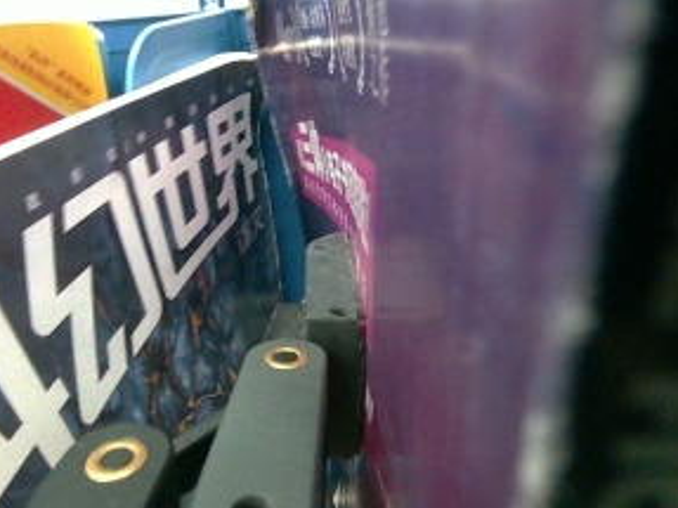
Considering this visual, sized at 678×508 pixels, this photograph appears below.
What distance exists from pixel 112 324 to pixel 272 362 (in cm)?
5.6

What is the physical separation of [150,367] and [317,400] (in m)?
0.076

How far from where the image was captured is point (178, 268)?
0.146 meters

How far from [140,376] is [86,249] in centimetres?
3.7

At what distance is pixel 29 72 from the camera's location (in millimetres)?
173

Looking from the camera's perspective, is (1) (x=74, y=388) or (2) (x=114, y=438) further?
(1) (x=74, y=388)

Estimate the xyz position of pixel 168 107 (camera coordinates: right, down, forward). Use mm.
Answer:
(-47, -40, 139)

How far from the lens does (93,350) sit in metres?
0.109

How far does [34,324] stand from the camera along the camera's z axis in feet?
0.302

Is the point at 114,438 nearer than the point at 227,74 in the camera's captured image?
Yes

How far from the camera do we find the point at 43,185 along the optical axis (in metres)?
0.095

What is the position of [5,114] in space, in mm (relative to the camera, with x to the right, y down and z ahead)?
(-115, -48, 171)

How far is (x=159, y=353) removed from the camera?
13.6 centimetres

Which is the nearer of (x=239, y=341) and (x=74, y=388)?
(x=74, y=388)

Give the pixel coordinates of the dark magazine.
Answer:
[57, 315]

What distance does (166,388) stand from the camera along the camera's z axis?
0.137 meters

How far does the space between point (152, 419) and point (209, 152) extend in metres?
0.082

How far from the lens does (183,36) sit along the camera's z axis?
0.531 feet
